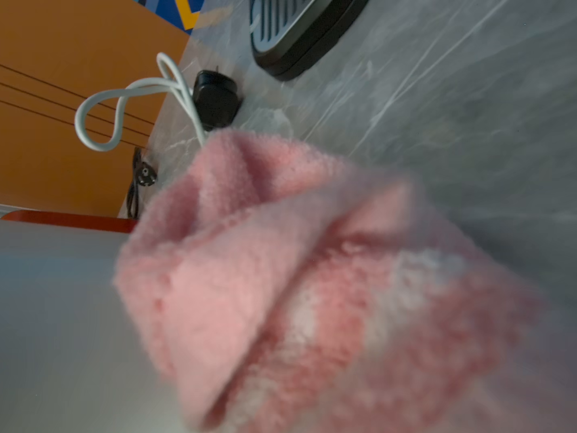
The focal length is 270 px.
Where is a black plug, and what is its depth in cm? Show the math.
Position in the image: (217, 100)
Edge pixels: (194, 103), (237, 92)
Size in the image = √((237 − 194)² + (103 − 92)²) = 44 px
Actual size ≈ 4.4 cm
Distance from the camera = focal length × actual size / size in the image = 270 × 4.4 / 44 = 27.0 cm
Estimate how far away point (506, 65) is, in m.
0.105
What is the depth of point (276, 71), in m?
0.211
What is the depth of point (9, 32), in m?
0.427
